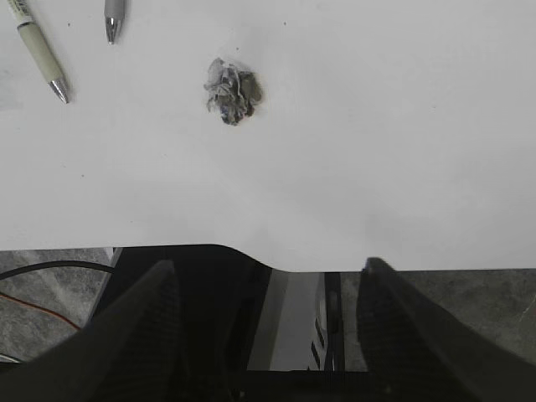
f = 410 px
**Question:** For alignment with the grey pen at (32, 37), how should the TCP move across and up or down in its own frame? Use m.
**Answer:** Left: 0.15 metres; up: 0.05 metres.

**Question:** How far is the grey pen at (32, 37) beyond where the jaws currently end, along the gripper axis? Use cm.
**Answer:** 19 centimetres.

